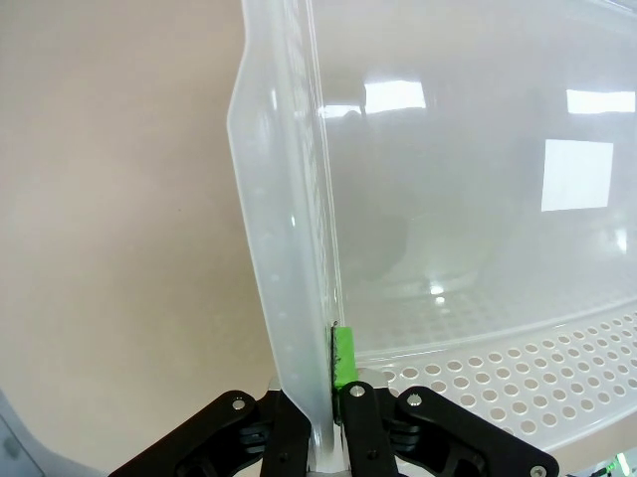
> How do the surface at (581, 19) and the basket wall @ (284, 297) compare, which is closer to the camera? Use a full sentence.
Comparing the surface at (581, 19) and the basket wall @ (284, 297), the smaller distance from the camera belongs to the basket wall @ (284, 297).
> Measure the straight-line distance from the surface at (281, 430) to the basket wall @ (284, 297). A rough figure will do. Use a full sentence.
The segment joining the surface at (281, 430) and the basket wall @ (284, 297) has a length of 4 centimetres.
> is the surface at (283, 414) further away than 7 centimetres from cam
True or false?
True
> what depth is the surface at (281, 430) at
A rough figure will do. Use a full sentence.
Measured from the camera, the surface at (281, 430) is 9 centimetres away.
